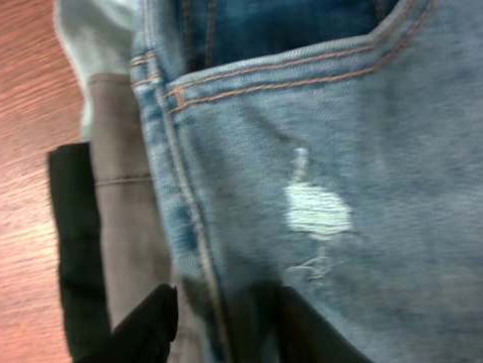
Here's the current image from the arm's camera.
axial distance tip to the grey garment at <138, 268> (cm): 1.8
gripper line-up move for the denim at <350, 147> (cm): 4.1 right, 3.6 up
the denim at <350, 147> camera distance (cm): 10.7
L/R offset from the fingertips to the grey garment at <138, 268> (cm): 3.0 left
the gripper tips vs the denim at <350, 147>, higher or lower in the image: lower
